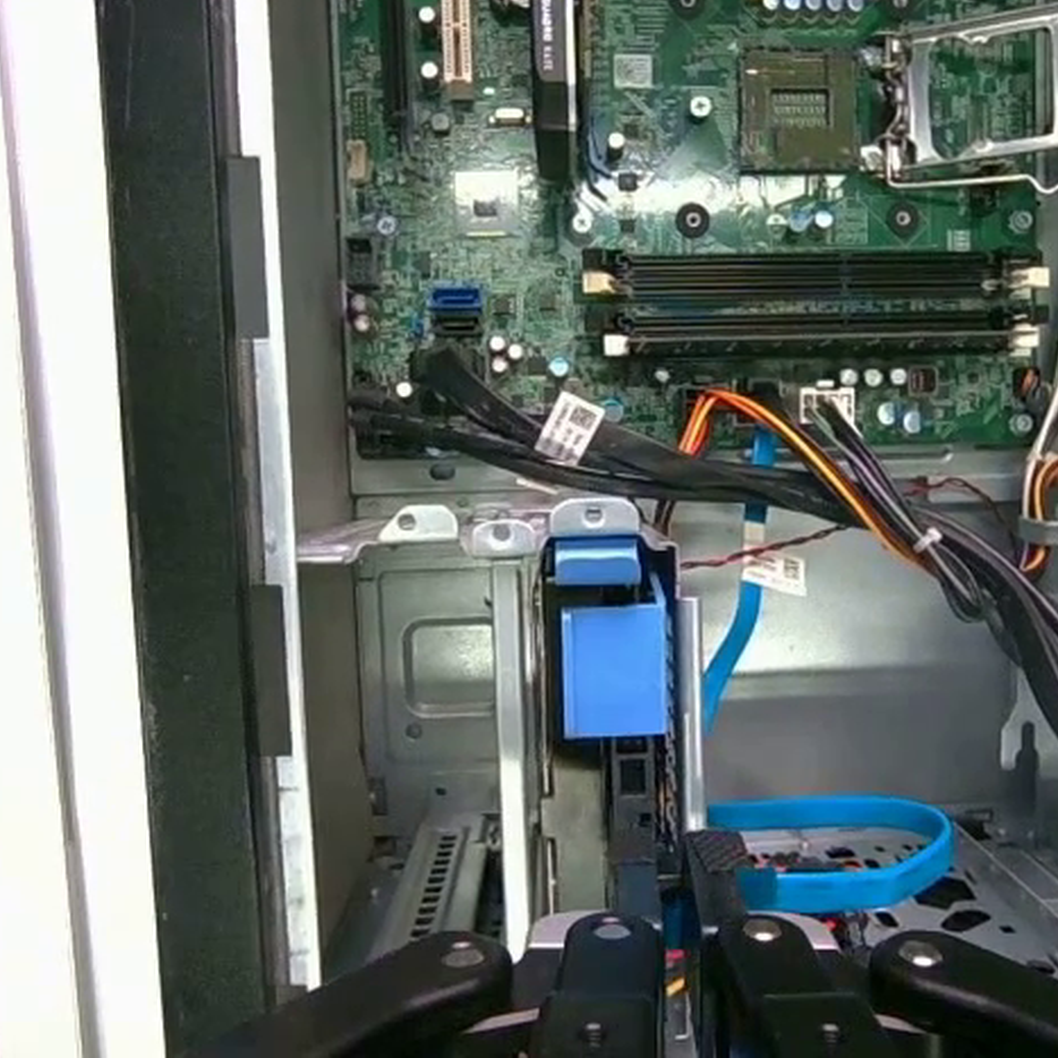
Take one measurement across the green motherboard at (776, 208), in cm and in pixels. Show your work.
Actual size ≈ 24.4 cm
Edges: (345, 208), (1034, 208)
Size in pixels = 1034 - 345 = 689 px
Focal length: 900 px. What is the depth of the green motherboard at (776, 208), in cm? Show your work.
Distance = focal length × actual size / size in pixels = 900 × 24.4 / 689 = 31.9 cm
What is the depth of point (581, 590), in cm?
18.1
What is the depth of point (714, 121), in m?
0.313
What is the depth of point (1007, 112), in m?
0.317
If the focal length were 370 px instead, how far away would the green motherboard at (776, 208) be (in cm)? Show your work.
Distance = focal length × actual size / size in pixels = 370 × 24.4 / 689 = 13.1 cm
